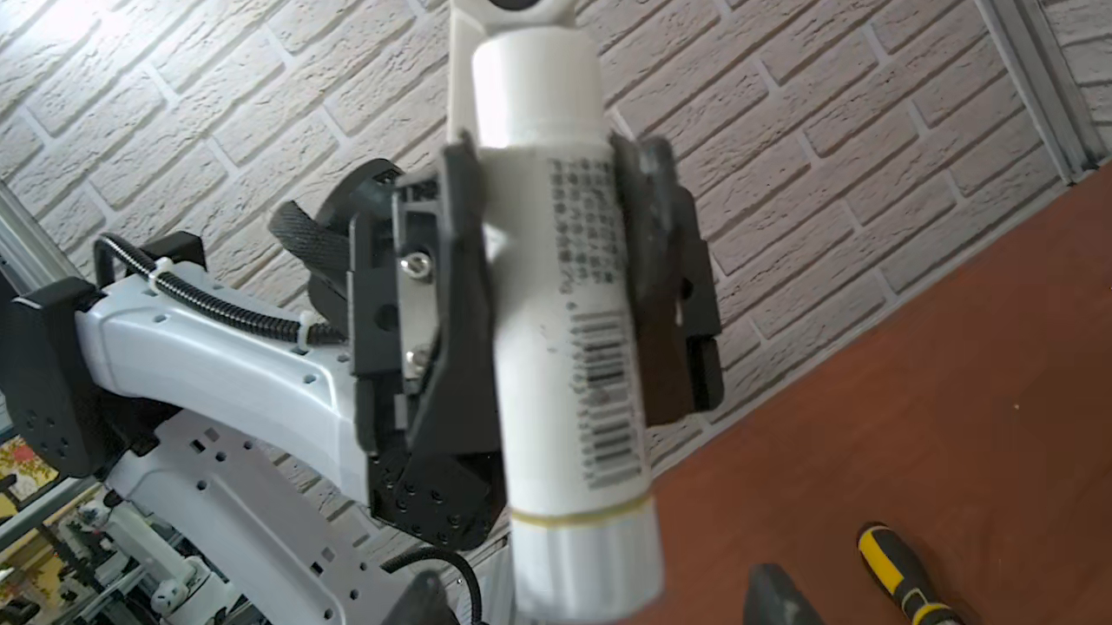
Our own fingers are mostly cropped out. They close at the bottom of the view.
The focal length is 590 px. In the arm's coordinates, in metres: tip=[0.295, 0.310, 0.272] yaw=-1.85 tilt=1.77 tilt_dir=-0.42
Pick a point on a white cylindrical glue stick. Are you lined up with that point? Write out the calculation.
White cylindrical glue stick: pixel (572, 335)
Going straight down, the gripper lands at: (588, 599)
Offset right in the image ≈ 0.021 m, after correcting for the viewing angle (in raw pixels, the point is left of the landing spot)
Offset up in the image ≈ 0.005 m
Image right, in the arm's axes = (cos(yaw), sin(yaw)) = (cos(-1.85), sin(-1.85)) = (-0.276, -0.961)
Image up, in the arm's axes = (-sin(yaw), cos(yaw)) = (0.961, -0.276)
Move = offset right × image right + offset up × image up = 0.021 × (-0.276, -0.961) + 0.005 × (0.961, -0.276) = (-0.001, -0.022) m
Goal = tip + move = (0.295, 0.310) + (-0.001, -0.022) = (0.294, 0.288) m
Distance to move = √((-0.001)² + (-0.022)²) = 0.022 m
Lined up (within 0.02 m)? 0.022 ≥ 0.02, so no
